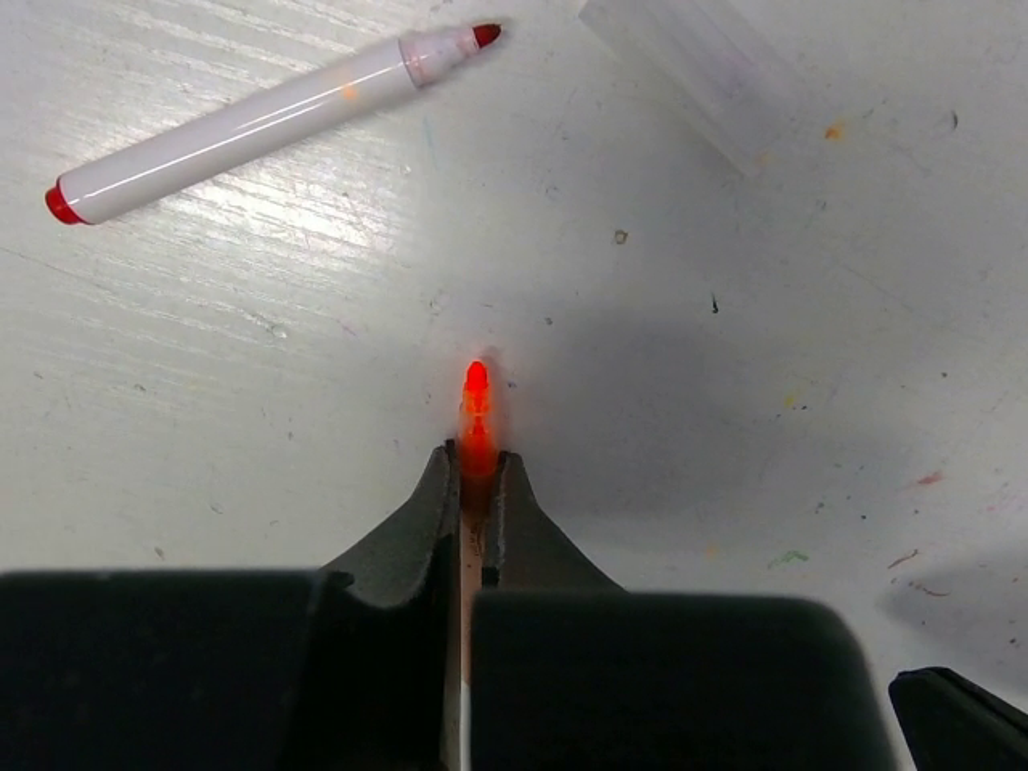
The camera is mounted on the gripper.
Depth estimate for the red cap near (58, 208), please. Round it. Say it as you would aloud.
eleven centimetres

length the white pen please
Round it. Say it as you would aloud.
nine centimetres

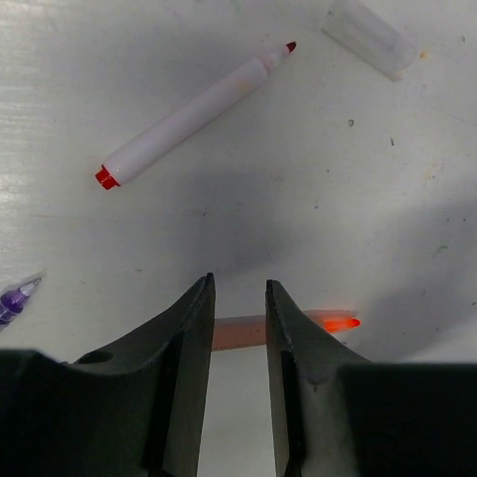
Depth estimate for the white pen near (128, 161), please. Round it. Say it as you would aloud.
fourteen centimetres

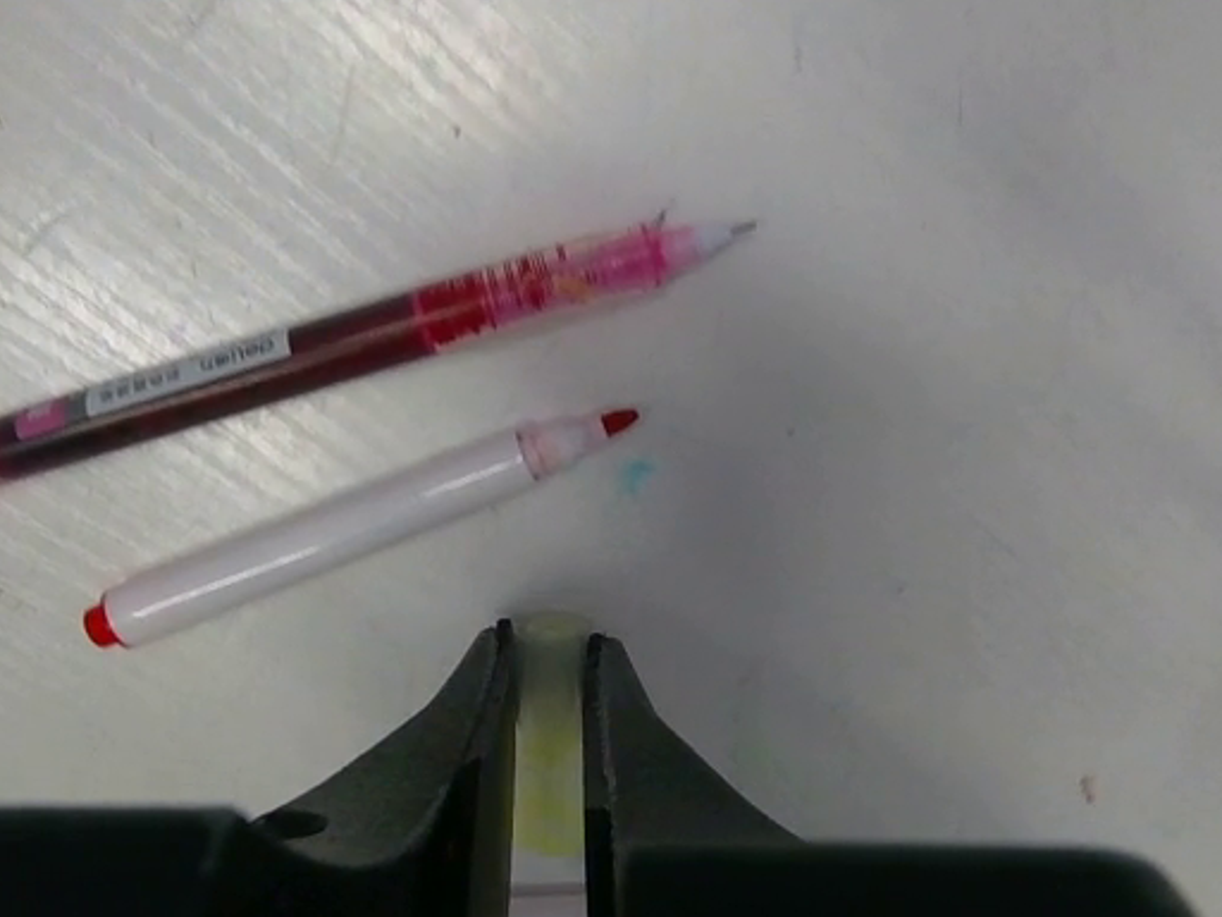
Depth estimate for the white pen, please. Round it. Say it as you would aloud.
fourteen centimetres

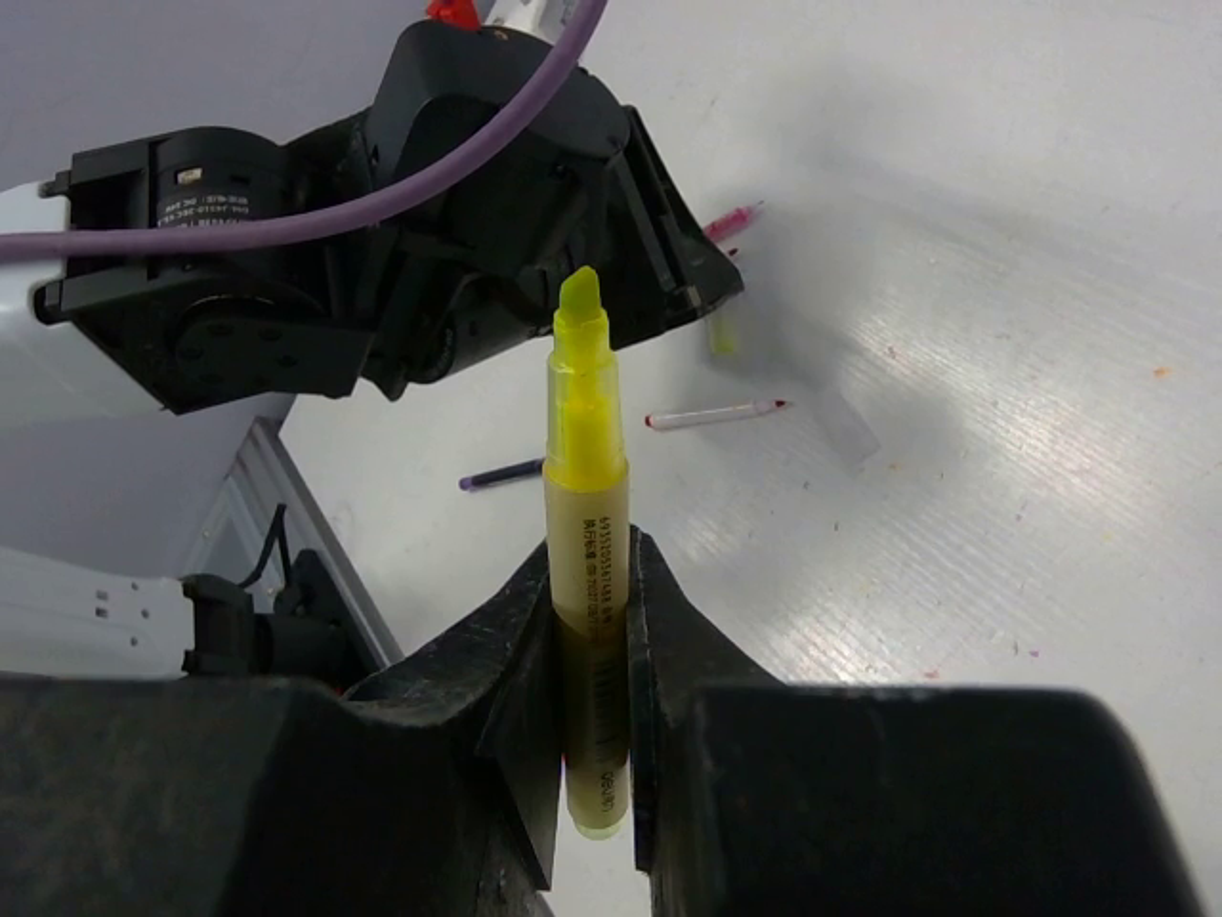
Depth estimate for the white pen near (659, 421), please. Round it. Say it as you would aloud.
forty-four centimetres

